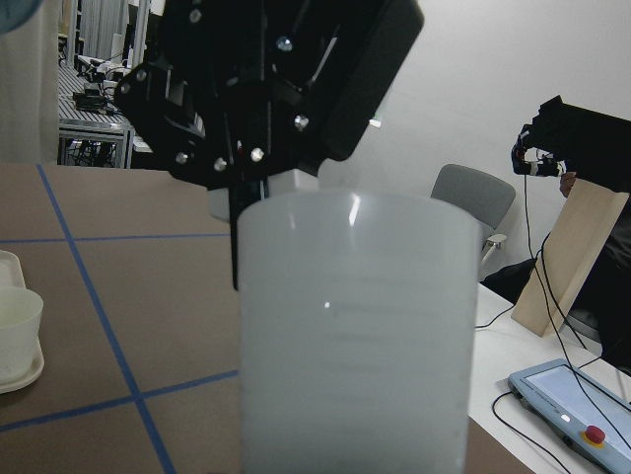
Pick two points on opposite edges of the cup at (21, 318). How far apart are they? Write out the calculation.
Physical size: about 9.8 cm
Edges: (21, 287), (21, 376)
Size in the image = 376 - 287 = 89 px
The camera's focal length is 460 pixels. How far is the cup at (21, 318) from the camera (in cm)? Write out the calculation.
Depth = focal length * physical size / size in the image = 460 * 9.8 / 89 = 50.7 cm
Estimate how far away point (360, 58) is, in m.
0.141
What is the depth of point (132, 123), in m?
0.193
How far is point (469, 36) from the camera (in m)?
2.716
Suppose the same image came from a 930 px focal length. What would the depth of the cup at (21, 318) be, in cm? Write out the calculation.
Depth = focal length * physical size / size in the image = 930 * 9.8 / 89 = 102.4 cm
